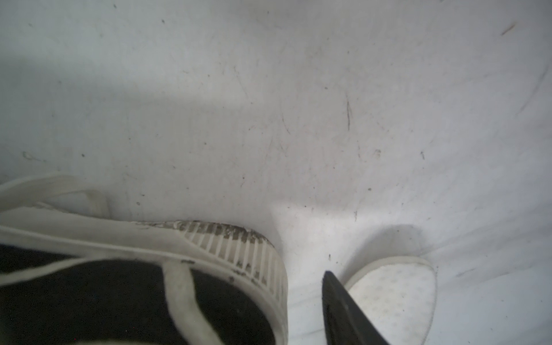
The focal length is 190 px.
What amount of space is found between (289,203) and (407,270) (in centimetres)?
9.0

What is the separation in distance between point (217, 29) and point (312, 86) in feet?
0.17

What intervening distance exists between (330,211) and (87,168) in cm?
13.4

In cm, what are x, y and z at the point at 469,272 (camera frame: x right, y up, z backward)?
(14.3, -6.6, -13.7)

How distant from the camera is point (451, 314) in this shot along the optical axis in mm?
147

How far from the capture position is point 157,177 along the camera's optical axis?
10.4cm

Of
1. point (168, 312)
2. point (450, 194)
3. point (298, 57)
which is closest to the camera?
point (168, 312)

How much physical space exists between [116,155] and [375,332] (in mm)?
130

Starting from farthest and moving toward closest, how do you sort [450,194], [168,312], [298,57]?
1. [450,194]
2. [298,57]
3. [168,312]

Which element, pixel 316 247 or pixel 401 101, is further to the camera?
pixel 316 247

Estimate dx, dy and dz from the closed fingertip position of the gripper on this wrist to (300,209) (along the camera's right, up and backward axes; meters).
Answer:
(0.019, 0.030, -0.020)

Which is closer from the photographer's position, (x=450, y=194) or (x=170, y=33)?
(x=170, y=33)

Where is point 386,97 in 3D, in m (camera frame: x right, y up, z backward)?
(0.062, 0.036, -0.101)

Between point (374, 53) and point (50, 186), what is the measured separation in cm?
17.7

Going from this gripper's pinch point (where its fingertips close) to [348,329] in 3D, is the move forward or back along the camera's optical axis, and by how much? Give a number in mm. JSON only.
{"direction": "back", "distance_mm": 31}

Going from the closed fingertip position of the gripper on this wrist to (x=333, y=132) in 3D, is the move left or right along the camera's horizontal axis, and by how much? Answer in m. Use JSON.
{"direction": "right", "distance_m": 0.035}

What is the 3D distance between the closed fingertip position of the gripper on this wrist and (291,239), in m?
0.03

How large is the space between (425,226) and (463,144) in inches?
1.98

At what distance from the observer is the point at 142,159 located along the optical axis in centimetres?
10.1

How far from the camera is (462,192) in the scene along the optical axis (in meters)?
0.12

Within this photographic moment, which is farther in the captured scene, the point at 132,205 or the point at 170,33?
the point at 132,205

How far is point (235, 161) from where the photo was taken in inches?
4.11

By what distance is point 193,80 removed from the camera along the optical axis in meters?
0.09

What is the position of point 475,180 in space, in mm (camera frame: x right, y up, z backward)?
(127, -5, -118)

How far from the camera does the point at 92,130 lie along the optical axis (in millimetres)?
95

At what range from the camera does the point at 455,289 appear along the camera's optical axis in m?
0.14

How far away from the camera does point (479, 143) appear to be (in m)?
0.11
